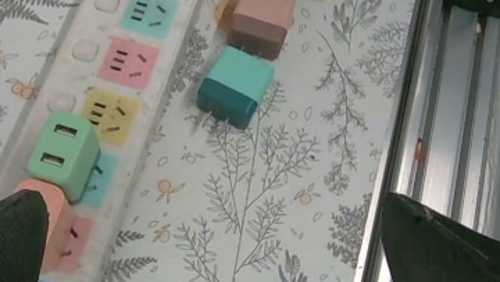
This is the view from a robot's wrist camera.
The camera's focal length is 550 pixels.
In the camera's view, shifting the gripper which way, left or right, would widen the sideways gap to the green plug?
Right
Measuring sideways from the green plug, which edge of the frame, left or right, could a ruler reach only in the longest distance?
Right
